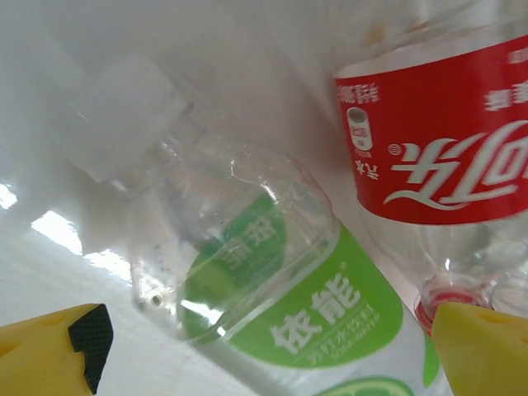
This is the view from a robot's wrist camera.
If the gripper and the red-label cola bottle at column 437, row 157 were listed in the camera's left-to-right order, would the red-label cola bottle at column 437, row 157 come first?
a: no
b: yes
a

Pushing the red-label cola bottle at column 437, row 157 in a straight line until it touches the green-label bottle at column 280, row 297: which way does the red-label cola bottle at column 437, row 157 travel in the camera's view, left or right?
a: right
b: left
b

